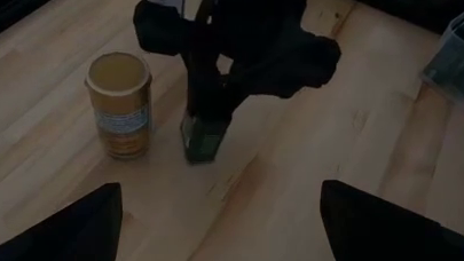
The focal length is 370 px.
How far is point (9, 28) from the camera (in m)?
0.53
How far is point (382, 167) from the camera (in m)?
0.43
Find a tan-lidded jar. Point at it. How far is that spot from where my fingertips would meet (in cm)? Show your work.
Where the fingertips would meet: pixel (223, 198), depth ≈ 11.0 cm
Tan-lidded jar: pixel (119, 74), depth ≈ 34.1 cm
Forward = object depth - fingertip depth = 34.1 - 11.0 = 23.1 cm
Right of the fingertips ≈ -7.4 cm
Down from the fingertips ≈ -7.3 cm
Distance = sqrt(forward^2 + right^2 + down^2) = sqrt(23.1^2 + (-7.4)^2 + (-7.3)^2) = 25.3 cm
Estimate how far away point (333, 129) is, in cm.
46.0
